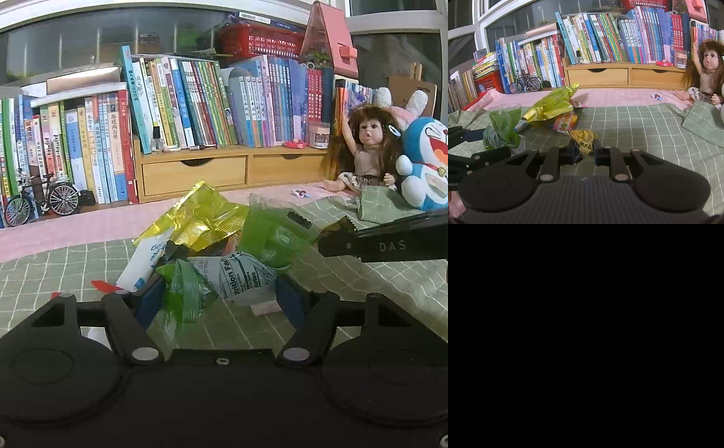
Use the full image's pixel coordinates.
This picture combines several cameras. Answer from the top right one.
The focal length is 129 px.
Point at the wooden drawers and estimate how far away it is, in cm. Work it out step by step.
Pixel: (626, 77)
Endpoints: (568, 78), (628, 76)
Size in the image = sqrt((628 - 568)^2 + (78 - 76)^2) = 60 px
Real size ≈ 23.5 cm
Depth = focal length * real size / size in the image = 129 * 23.5 / 60 = 50.5 cm
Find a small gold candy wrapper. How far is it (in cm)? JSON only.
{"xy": [583, 138], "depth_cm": 13.7}
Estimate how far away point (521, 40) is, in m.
0.50
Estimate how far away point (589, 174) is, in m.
0.19
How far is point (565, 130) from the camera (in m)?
0.27
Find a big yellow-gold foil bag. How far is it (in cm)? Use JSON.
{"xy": [553, 105], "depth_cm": 25.7}
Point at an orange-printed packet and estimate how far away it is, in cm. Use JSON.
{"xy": [565, 123], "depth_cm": 26.5}
